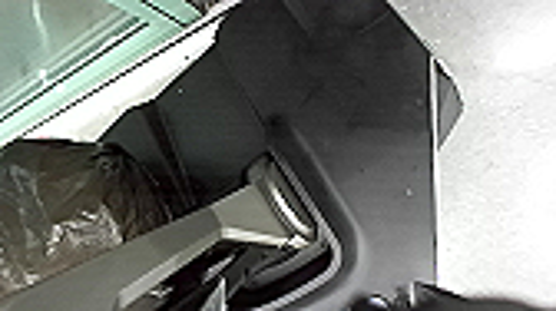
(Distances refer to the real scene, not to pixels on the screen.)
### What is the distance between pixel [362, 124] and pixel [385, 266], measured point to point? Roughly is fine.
Estimated: 18 centimeters.

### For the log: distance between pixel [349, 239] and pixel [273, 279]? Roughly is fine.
~13 centimeters

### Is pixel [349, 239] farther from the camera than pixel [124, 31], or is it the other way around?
I'd go with pixel [124, 31].

